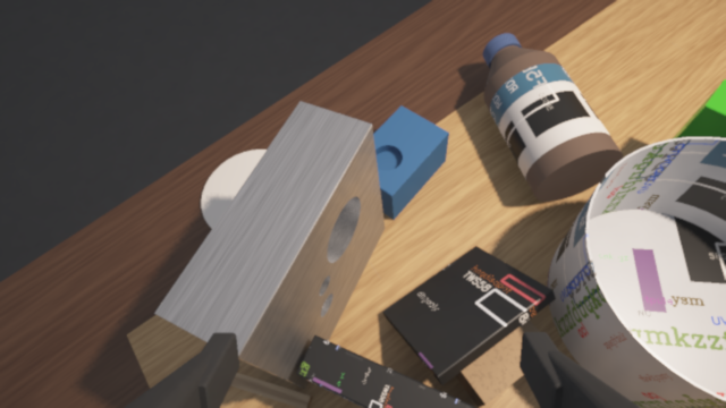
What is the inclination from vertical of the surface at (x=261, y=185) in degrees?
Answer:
around 90 degrees
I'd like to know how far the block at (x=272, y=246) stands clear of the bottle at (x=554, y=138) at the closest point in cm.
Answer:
around 11 cm
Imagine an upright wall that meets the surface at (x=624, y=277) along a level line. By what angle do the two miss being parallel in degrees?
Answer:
around 90 degrees
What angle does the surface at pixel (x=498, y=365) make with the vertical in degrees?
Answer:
around 90 degrees
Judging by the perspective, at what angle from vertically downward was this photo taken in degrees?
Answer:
around 29 degrees
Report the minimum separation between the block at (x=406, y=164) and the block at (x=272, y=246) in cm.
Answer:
around 1 cm
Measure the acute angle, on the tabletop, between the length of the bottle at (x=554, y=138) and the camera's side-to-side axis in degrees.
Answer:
around 75 degrees
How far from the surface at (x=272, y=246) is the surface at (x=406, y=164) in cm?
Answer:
around 15 cm
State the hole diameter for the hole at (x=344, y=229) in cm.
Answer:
around 4 cm
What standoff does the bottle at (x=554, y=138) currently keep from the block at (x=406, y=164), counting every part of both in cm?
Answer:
around 4 cm
